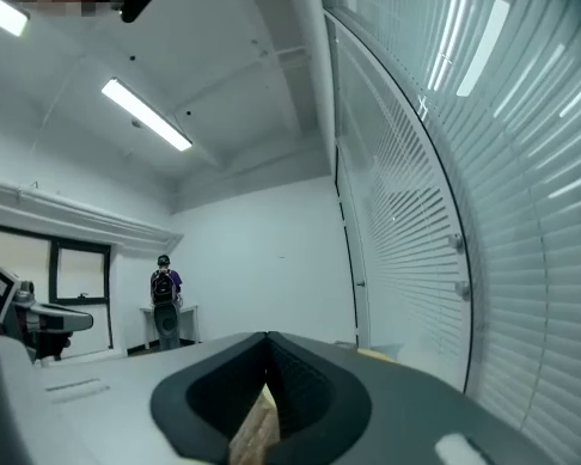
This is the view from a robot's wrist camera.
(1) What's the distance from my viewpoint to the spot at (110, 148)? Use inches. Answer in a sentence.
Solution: Seen from the camera, the spot at (110, 148) lies at a depth of 79in.
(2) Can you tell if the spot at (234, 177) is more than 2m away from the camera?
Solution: Yes.
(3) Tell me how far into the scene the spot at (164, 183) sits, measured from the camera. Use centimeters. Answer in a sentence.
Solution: In this image, the depth of the spot at (164, 183) is roughly 314cm.
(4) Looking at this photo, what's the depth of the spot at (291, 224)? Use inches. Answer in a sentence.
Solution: The spot at (291, 224) is at a depth of 103in.
